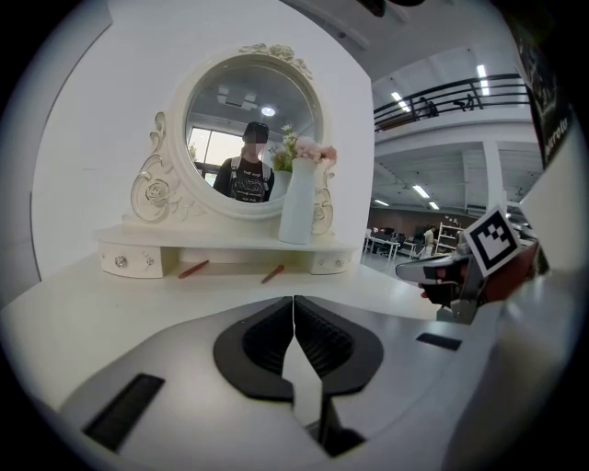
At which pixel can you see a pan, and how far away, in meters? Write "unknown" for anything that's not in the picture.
unknown
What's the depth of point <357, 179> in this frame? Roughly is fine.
0.6m.
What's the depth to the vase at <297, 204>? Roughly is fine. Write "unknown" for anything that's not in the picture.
0.4m.
